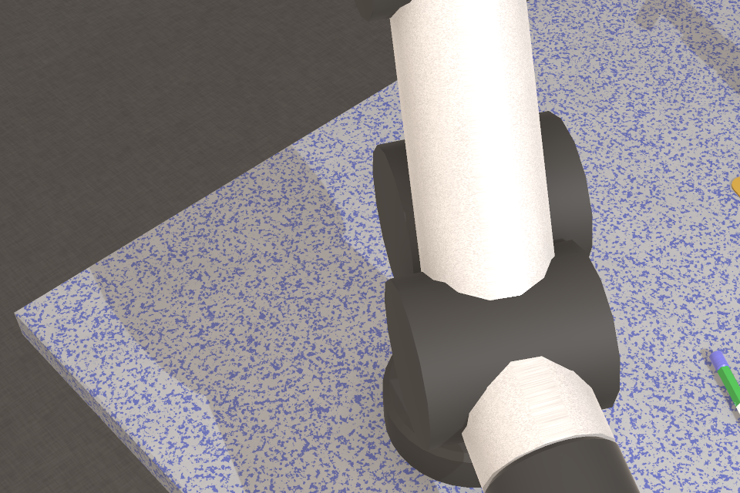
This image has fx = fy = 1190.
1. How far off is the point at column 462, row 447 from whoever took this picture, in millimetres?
712
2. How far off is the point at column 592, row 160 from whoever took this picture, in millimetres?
934
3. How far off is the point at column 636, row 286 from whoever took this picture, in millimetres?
841
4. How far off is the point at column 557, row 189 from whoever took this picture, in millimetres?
598
